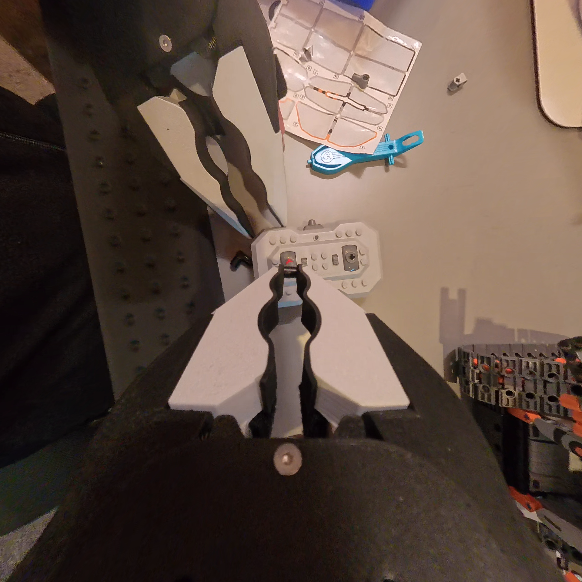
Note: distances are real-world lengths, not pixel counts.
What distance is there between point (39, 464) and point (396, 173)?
0.554 metres

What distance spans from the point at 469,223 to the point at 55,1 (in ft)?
1.317

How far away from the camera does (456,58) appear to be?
0.773 feet

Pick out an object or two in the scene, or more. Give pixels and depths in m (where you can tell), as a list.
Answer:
- sticker sheet (340, 78): 0.229 m
- red pin (288, 261)

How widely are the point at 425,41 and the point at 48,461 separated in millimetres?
649

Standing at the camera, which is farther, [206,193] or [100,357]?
[100,357]

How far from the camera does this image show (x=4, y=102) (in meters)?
0.190

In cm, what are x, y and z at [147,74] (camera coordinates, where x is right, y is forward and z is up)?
(-7.7, 13.1, 11.6)

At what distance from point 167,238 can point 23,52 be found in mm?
697

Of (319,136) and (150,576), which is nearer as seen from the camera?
(150,576)

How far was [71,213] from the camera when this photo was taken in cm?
20.2

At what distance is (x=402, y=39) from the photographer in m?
0.233

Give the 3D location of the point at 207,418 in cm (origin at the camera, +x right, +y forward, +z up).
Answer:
(-2.1, 6.1, -3.2)

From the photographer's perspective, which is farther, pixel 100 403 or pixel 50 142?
pixel 100 403

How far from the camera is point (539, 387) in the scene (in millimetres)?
177

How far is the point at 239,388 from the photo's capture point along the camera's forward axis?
6.7cm

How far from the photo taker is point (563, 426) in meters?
0.163

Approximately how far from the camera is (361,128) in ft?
0.736
